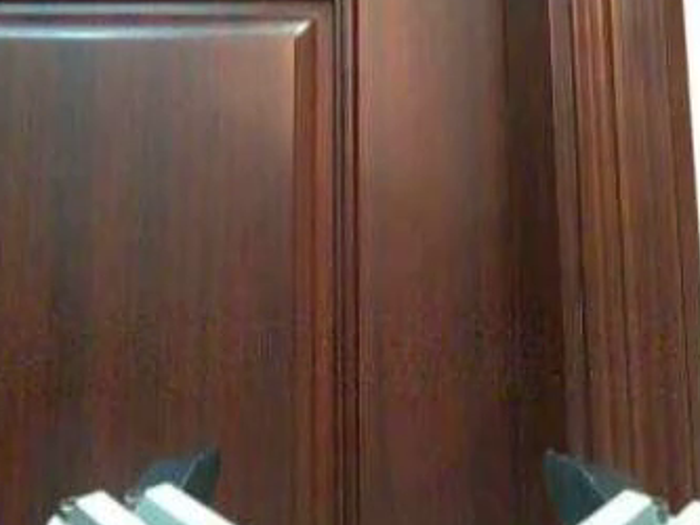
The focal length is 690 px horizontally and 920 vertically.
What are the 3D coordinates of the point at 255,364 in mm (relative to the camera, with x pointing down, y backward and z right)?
(54, -486, -68)

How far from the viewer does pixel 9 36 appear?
500 millimetres

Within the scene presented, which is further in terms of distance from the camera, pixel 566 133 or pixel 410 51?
pixel 410 51

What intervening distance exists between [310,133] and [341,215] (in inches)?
2.03

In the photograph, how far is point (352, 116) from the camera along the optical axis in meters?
0.504

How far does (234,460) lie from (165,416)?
0.054 metres

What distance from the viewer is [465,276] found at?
49.6cm

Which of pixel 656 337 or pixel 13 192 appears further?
pixel 13 192

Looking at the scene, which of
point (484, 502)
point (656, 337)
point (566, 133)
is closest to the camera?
point (656, 337)

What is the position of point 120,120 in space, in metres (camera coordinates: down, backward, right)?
(-0.078, -0.498, -0.168)

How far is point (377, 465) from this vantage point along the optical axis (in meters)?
0.482

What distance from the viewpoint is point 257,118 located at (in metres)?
0.503

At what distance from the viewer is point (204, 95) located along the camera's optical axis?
0.503 m

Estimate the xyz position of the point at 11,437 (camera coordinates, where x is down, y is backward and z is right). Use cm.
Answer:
(9.1, -47.3, -23.5)

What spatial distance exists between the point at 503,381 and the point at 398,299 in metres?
0.087

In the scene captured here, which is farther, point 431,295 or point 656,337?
point 431,295

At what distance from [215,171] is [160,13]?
10.0 cm

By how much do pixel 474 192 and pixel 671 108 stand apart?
0.143 metres

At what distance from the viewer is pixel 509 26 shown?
1.670 ft

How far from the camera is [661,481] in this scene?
38.0 cm

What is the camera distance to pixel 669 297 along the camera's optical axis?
39.5 cm

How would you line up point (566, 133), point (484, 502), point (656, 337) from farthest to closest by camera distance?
point (484, 502)
point (566, 133)
point (656, 337)

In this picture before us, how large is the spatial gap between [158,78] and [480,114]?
0.239m
